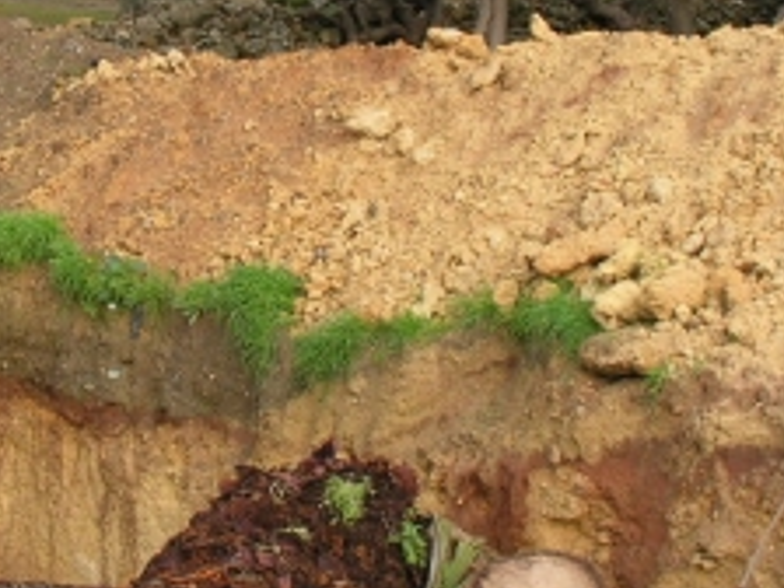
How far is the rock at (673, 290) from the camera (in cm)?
696.9
